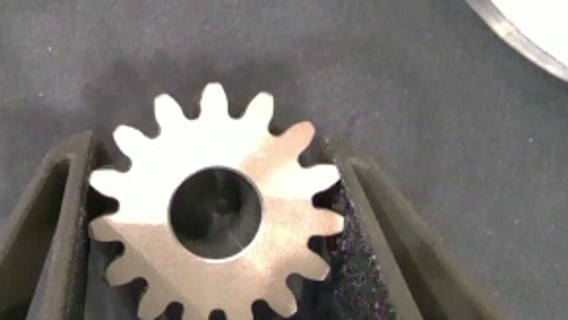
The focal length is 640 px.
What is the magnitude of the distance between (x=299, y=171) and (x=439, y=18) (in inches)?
1.98

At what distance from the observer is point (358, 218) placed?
0.102 metres

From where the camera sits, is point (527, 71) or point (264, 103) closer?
point (264, 103)

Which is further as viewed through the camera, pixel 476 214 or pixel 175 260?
pixel 476 214

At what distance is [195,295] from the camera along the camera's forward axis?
0.338ft

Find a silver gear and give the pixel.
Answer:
[215,240]

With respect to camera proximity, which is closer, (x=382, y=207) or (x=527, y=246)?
(x=382, y=207)

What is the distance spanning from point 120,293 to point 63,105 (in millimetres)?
40

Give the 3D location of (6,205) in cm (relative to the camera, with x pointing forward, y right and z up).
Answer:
(11.9, -5.5, -0.9)

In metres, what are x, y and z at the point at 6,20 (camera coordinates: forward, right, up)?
(0.117, -0.054, 0.027)

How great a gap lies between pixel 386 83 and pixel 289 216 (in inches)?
1.66

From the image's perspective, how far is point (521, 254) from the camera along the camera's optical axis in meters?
0.147

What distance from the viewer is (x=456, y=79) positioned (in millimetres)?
141

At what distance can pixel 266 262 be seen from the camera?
10.6 centimetres

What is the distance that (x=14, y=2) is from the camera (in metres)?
0.117

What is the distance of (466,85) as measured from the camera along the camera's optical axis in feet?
0.463

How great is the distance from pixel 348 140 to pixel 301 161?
0.42 inches

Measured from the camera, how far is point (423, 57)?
138 mm
